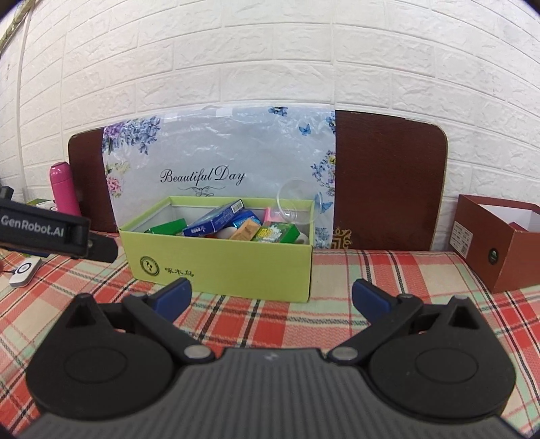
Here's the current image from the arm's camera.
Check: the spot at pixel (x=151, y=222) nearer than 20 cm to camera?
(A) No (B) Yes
A
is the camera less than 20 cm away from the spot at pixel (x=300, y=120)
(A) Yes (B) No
B
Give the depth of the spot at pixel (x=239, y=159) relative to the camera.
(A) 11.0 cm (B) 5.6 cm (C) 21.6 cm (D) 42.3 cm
D
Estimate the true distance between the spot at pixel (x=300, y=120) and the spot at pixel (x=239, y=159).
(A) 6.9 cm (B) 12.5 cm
B
